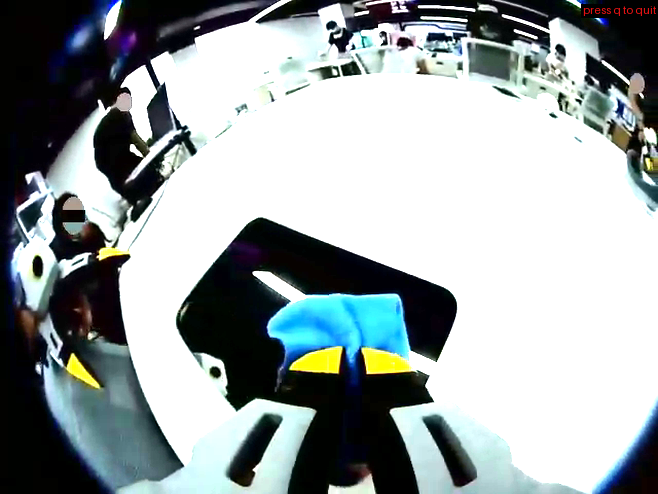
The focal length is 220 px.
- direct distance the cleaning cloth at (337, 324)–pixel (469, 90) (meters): 0.764
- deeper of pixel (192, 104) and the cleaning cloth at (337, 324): pixel (192, 104)
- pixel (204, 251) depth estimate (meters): 0.237
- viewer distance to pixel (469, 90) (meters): 0.463
